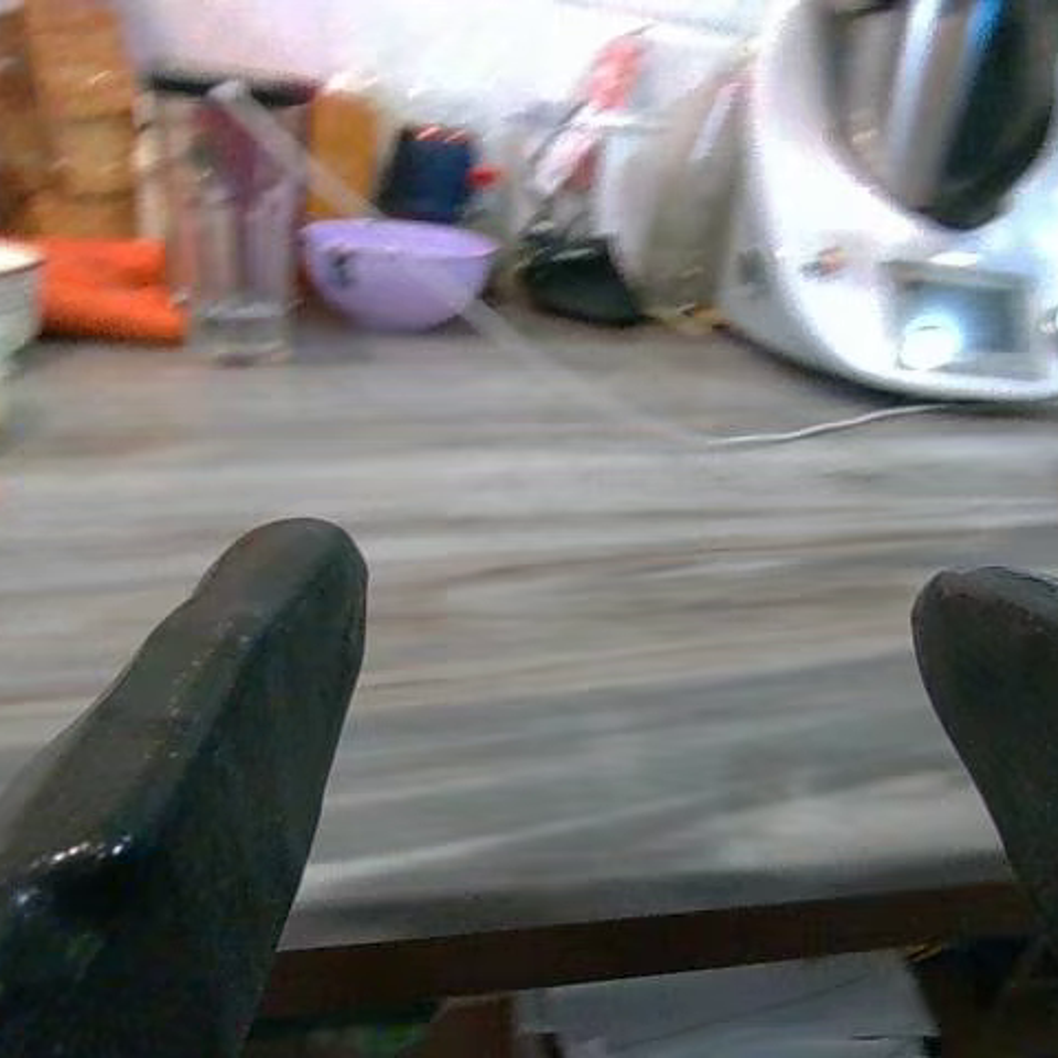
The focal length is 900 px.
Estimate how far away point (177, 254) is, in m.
0.505
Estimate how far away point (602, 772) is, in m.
0.245
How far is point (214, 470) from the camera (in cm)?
39.2
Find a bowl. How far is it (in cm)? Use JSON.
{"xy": [391, 274], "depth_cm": 59.9}
